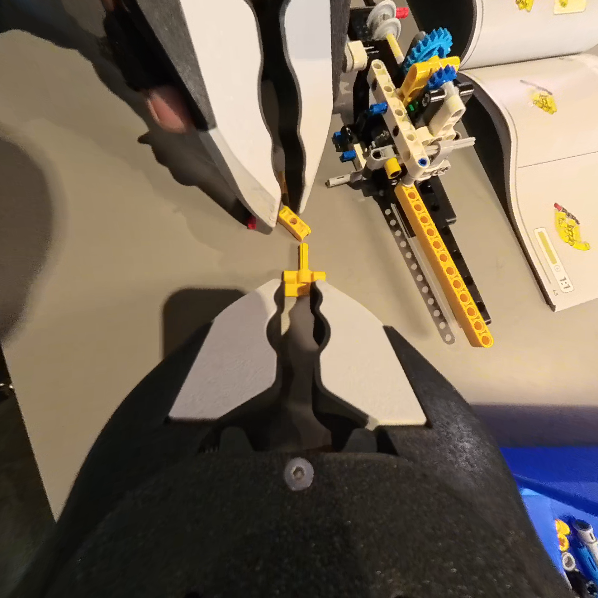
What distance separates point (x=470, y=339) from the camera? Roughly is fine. Estimated at 0.14 m.
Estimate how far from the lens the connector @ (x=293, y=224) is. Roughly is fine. 0.16 m, roughly.
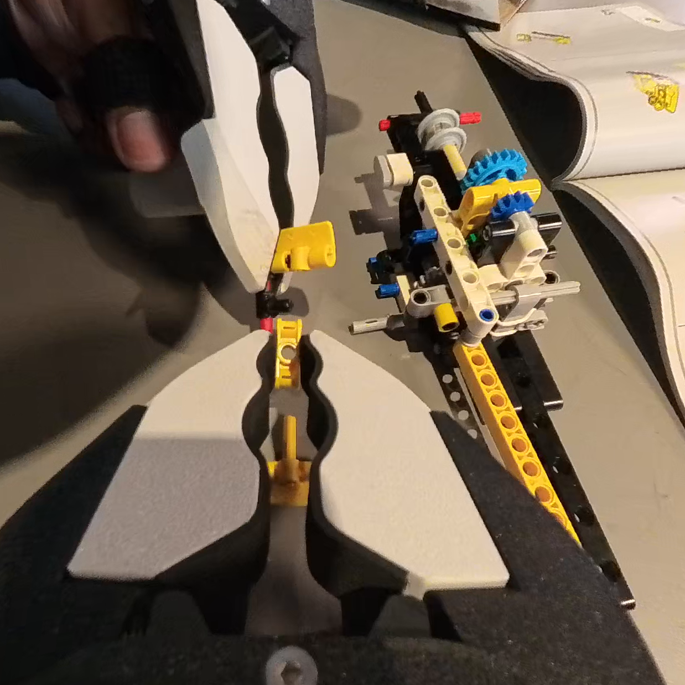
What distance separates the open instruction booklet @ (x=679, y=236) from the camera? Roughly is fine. Estimated at 0.21 m.
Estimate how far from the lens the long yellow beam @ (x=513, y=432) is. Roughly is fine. 0.15 m, roughly.
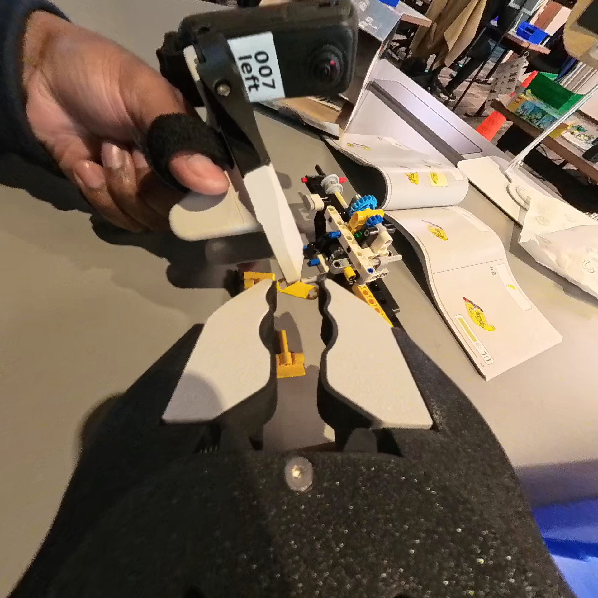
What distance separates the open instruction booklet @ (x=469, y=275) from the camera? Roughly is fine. Estimated at 0.25 m.
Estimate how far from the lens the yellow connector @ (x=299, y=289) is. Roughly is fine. 0.14 m, roughly.
